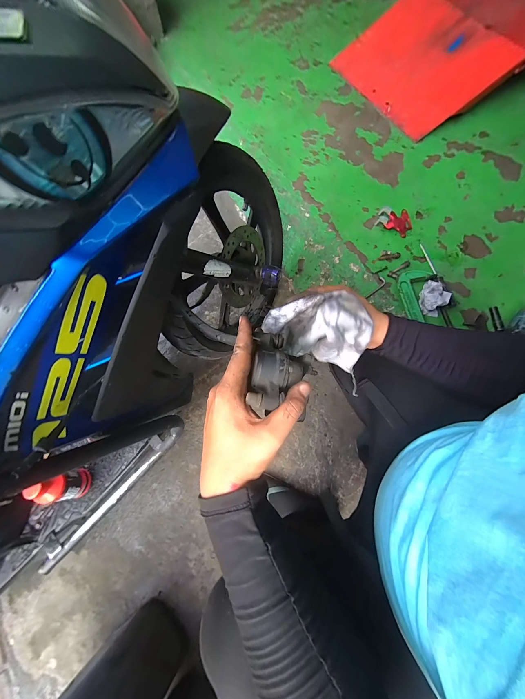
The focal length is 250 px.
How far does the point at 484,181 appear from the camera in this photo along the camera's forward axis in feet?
3.099

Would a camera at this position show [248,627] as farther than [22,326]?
Yes

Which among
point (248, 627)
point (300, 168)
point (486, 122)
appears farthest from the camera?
point (486, 122)

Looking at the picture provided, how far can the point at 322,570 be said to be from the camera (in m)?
0.265

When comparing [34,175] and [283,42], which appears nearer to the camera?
[34,175]

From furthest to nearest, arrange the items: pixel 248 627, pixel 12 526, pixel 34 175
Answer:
pixel 12 526 > pixel 248 627 > pixel 34 175

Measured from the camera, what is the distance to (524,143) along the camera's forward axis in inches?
38.98

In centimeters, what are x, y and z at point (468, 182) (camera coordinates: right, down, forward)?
(76.0, -61.7, 93.6)

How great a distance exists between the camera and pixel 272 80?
1.099 meters

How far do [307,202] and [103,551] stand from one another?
4.357 ft

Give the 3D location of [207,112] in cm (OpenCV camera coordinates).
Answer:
(-9.6, -41.8, 44.7)

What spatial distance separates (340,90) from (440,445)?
1.446 metres

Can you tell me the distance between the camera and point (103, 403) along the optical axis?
328mm

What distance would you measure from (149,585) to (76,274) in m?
0.978

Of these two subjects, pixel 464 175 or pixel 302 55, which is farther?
pixel 302 55

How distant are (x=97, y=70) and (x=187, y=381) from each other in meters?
0.517

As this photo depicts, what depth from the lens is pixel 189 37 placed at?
3.910 ft

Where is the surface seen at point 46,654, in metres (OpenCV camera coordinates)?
(-0.661, 0.933, 0.775)

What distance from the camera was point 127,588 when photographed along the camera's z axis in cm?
76.7

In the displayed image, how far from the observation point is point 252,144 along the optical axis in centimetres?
99.0

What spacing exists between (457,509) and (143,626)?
859mm

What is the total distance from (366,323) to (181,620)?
95.3 cm

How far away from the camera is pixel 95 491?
0.533m
